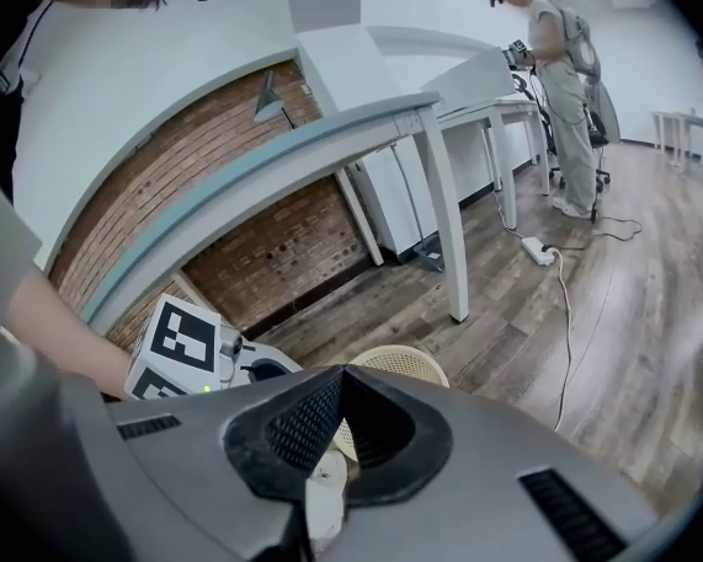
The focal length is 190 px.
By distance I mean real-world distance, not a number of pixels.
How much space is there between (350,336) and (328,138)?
2.665 feet

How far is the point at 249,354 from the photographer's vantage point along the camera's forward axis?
185 millimetres

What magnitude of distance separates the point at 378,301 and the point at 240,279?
84.1 centimetres

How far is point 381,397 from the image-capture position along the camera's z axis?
71mm

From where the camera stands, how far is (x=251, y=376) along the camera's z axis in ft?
0.55

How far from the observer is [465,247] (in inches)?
41.34

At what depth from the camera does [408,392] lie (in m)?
0.07

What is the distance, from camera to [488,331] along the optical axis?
60.8 cm

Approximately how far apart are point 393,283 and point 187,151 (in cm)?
140.4

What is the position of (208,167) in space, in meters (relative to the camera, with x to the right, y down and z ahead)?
(-0.775, -0.612, 0.753)

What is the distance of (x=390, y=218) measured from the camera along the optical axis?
3.381 ft

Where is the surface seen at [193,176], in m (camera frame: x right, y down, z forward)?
(-0.860, -0.567, 0.737)

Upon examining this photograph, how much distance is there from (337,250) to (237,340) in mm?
1083

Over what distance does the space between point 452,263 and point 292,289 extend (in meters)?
0.97

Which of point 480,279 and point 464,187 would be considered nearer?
point 480,279

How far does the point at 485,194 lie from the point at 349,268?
5.120 ft

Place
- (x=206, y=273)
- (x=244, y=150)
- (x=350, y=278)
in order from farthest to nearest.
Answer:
(x=350, y=278) → (x=206, y=273) → (x=244, y=150)

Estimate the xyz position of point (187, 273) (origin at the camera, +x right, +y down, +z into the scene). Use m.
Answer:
(-0.986, -0.035, 0.898)

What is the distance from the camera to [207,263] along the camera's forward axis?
0.93 metres

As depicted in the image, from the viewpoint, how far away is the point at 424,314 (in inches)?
32.10

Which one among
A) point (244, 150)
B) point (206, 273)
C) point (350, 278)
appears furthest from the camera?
point (350, 278)

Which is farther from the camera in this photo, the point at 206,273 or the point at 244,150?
the point at 206,273

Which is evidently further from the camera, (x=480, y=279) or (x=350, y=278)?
(x=350, y=278)
